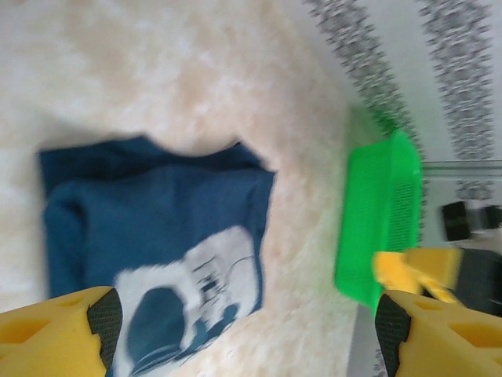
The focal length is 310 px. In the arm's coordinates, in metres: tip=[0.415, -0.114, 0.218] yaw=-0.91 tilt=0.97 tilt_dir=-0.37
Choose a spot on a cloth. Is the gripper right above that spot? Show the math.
Cloth: pixel (165, 227)
Spot straight below the gripper: (26, 233)
Offset right in the image ≈ 0.088 m
Offset up in the image ≈ 0.000 m
Image right, in the arm's axes = (cos(yaw), sin(yaw)) = (cos(-0.91), sin(-0.91)) = (0.614, -0.790)
Image up, in the arm's axes = (-sin(yaw), cos(yaw)) = (0.790, 0.614)
Move = offset right · image right + offset up · image up = 0.088 · (0.614, -0.790) + 0.000 · (0.790, 0.614) = (0.054, -0.070) m
Target = tip + move = (0.415, -0.114) + (0.054, -0.070) = (0.469, -0.184) m
Length of the move = √(0.054² + (-0.070)²) = 0.088 m
Lined up (within 0.02 m)? 0.088 ≥ 0.02, so no
